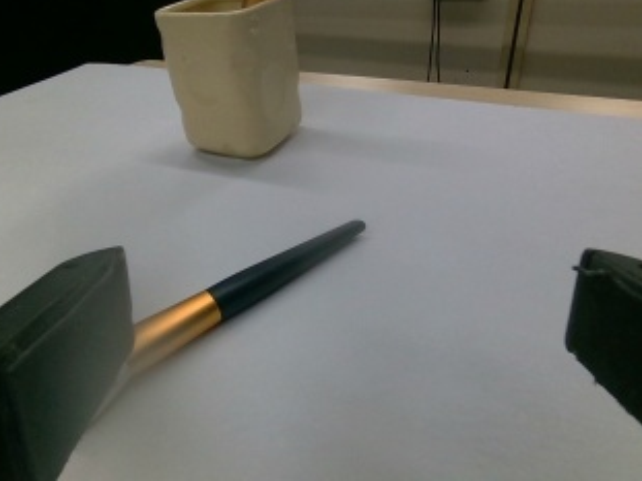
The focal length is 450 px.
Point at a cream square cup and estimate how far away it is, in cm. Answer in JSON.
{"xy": [226, 42], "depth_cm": 29.8}
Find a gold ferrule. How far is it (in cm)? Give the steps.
Pixel: (174, 325)
Edge pixels: (158, 314), (178, 345)
Apparent size = √((178 − 158)² + (345 − 314)²) = 37 px
Actual size ≈ 1.7 cm
Depth = focal length × actual size ÷ apparent size = 450 × 1.7 ÷ 37 = 20.7 cm
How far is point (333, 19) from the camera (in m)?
1.517
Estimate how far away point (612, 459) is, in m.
0.151
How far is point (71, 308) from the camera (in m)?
0.068
